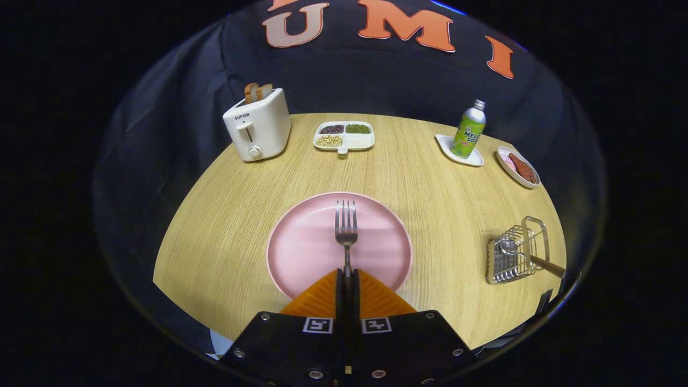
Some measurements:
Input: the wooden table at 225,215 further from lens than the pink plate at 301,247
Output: Yep
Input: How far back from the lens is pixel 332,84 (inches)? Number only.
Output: 22.5
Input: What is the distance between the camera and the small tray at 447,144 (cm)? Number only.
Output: 44.1
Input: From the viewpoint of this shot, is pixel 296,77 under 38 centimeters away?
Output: Nope
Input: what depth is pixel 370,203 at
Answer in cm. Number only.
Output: 28.7
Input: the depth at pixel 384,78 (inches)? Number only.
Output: 20.0
